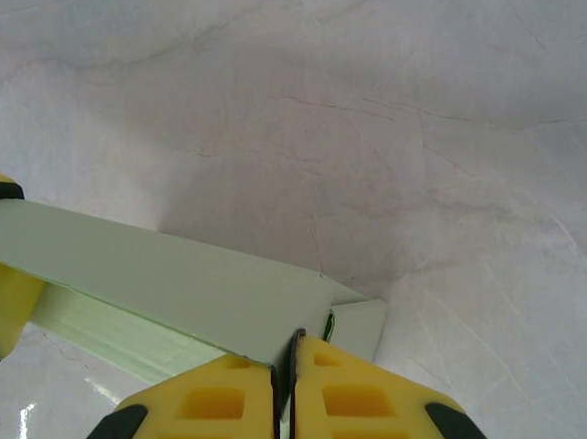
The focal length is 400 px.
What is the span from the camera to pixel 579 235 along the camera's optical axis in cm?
17.0

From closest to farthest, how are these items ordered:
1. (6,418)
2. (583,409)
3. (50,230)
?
(50,230) < (583,409) < (6,418)

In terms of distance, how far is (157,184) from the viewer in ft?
0.845

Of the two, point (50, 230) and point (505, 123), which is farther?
point (505, 123)

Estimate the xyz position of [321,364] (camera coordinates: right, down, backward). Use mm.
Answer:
(6, 29, -81)

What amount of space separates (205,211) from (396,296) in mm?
123

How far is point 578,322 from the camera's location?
17.0 cm

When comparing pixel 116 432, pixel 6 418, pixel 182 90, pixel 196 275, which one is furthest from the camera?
pixel 6 418

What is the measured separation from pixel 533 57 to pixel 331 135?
0.318ft

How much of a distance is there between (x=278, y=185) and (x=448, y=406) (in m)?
0.171

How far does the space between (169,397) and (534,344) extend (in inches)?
6.70

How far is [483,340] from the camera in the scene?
18.4cm

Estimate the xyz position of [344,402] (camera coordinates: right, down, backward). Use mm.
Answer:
(9, 33, -71)

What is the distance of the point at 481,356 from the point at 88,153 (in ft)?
0.917

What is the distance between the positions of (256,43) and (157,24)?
0.081m

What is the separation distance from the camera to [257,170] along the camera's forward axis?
0.751ft

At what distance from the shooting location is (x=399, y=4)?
198 millimetres

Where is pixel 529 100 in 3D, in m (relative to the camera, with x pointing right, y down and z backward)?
(0.105, -0.053, -0.177)

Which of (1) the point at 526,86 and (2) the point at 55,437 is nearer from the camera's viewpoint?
(1) the point at 526,86

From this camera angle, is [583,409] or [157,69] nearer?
[583,409]

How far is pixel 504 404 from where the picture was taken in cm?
18.1

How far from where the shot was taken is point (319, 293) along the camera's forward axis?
0.327 ft

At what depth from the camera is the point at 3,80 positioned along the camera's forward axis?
12.70 inches
